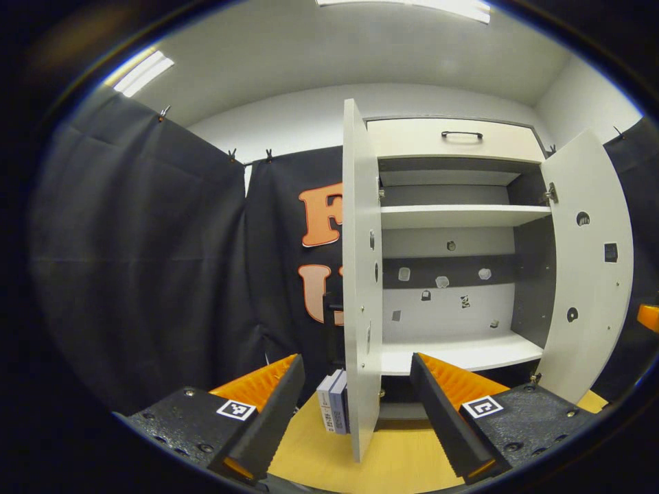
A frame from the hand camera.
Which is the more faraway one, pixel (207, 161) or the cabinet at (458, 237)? pixel (207, 161)
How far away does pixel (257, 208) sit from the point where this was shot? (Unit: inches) 35.1
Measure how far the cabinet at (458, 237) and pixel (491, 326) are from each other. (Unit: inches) 12.3
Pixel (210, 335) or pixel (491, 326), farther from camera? pixel (210, 335)
